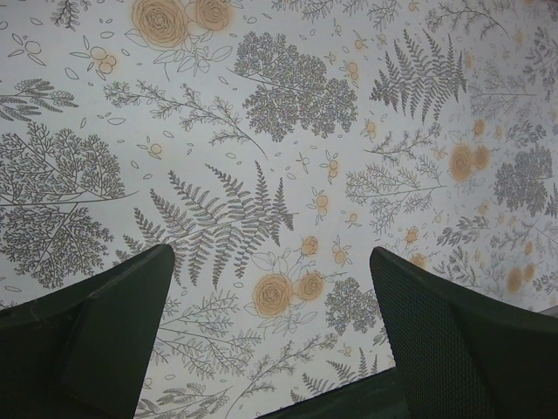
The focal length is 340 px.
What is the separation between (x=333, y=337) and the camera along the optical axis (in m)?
0.346

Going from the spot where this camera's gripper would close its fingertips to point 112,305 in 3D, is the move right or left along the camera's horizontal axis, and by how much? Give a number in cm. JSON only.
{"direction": "left", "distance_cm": 4.4}

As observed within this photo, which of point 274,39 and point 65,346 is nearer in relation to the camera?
point 65,346

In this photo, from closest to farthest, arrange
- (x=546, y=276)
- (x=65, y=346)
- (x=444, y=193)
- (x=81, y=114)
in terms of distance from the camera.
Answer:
(x=65, y=346), (x=81, y=114), (x=444, y=193), (x=546, y=276)

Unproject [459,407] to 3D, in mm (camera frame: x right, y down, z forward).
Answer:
(44, 46, 79)

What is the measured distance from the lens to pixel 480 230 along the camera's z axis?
44.9 centimetres

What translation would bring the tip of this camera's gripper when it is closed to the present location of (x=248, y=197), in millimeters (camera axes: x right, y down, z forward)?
(-19, -31, 140)

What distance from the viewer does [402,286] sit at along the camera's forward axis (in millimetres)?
112

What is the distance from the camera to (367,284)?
0.362 metres

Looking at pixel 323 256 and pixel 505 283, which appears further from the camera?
pixel 505 283

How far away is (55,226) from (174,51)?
5.91 inches

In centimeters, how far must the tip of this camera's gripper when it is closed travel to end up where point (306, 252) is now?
17.7

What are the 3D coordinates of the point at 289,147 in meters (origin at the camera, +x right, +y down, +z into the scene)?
(0.016, -0.058, 0.304)

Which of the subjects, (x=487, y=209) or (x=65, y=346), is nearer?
(x=65, y=346)

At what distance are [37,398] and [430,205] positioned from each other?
15.95 inches

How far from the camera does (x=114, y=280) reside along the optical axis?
100mm

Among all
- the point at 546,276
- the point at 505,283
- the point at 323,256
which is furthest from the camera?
the point at 546,276

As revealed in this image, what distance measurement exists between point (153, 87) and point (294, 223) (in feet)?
0.526

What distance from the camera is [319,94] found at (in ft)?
1.028

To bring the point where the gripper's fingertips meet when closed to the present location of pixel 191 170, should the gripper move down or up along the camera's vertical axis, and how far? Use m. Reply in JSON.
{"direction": "up", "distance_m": 0.050}

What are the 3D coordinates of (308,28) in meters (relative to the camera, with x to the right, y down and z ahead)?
(0.032, -0.164, 0.302)

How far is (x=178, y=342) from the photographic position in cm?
27.2

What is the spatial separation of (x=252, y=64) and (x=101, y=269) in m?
0.197

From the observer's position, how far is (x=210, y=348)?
0.936ft

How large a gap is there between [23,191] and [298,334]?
25.1cm

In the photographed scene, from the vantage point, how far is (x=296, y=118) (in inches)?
11.97

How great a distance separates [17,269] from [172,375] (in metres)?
0.137
